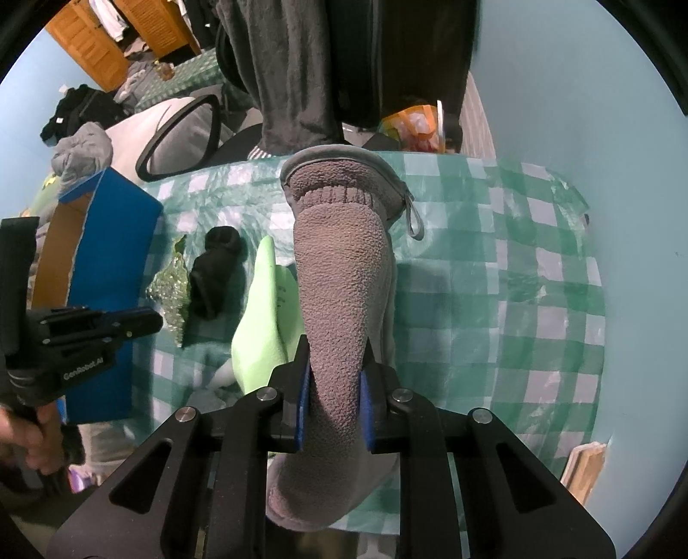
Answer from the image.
Query: I need to know if the point at [109, 267] is closer than 10 cm to the camera. Reply YES or NO.
Result: NO.
Query: Distance of the grey fleece cloth @ [344, 275] from the lens (cm)?
Result: 11.1
Query: The point at [325, 388] is it farther from camera than the point at [403, 234]? Reply YES or NO.
Result: NO.
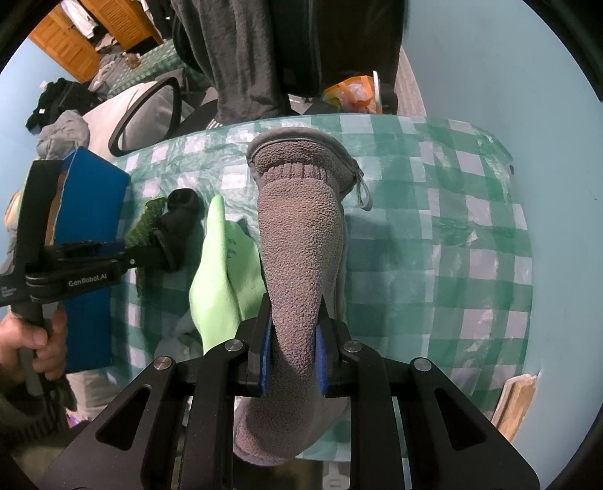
Query: I need to know if the point at [273, 420] is closer than 4.1 cm to the camera. Reply YES or NO.
Result: NO.
Query: Distance of the point at [256, 206] from the lens (cm)?
Result: 24.1
Query: The point at [432, 219] is it farther from camera than the grey-brown fleece mitten @ [302, 245]? Reply YES or NO.
Result: YES.
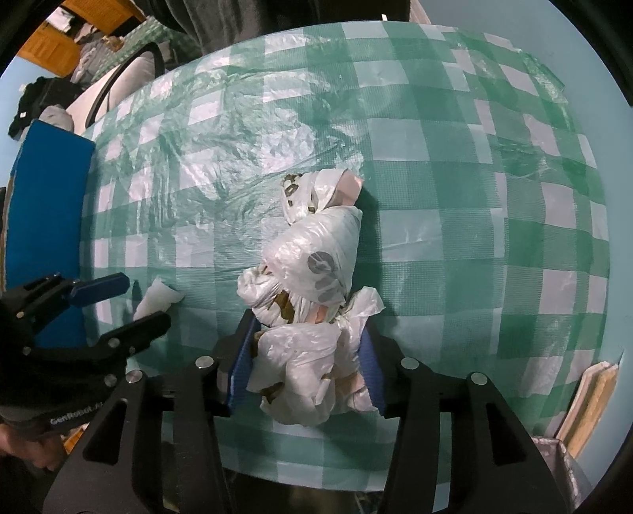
Query: I need to know if the green checked tablecloth @ [454, 197] is closer than 5 cm to the camera. Reply YES or NO.
Result: NO.
Query: Distance of the point at [355, 314] from the lens (cm)?
Result: 10.7
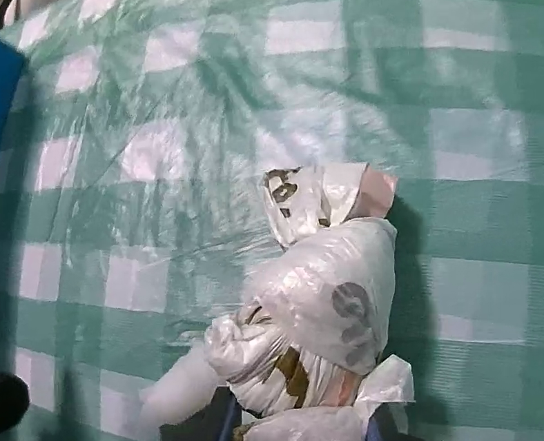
Query: I need to know if the point at [351, 241] is closer than 6.6 cm to the camera. Reply YES or NO.
Result: NO.
Query: Distance of the knotted white plastic bag @ [317, 333] from the lens (cm)?
Result: 10.5
